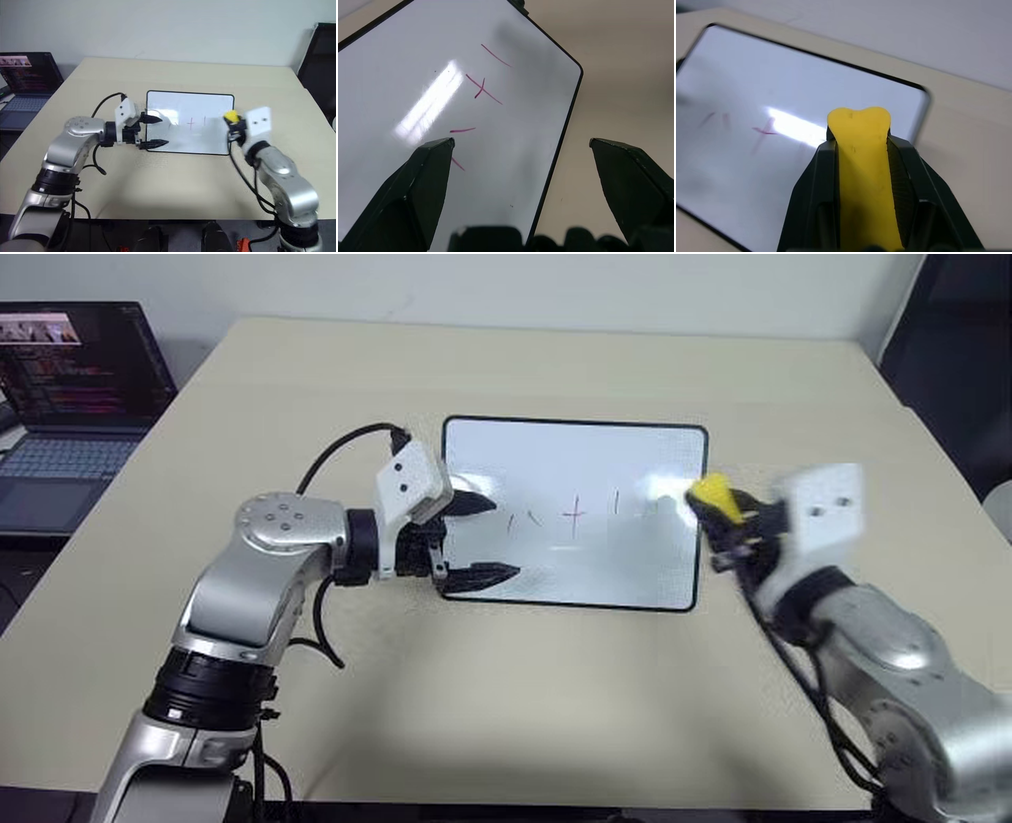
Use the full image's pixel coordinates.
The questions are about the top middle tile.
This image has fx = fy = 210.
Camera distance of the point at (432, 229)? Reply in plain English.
7.3 centimeters or so.

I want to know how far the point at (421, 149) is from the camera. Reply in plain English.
It's 7.6 centimeters away.

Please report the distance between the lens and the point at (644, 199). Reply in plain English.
6.6 centimeters, roughly.

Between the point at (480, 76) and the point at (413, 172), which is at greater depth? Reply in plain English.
Looks like the point at (480, 76).

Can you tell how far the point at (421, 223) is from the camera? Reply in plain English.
Close to 6.4 centimeters.

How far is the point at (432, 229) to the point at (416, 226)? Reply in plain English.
They're about 1.1 centimeters apart.

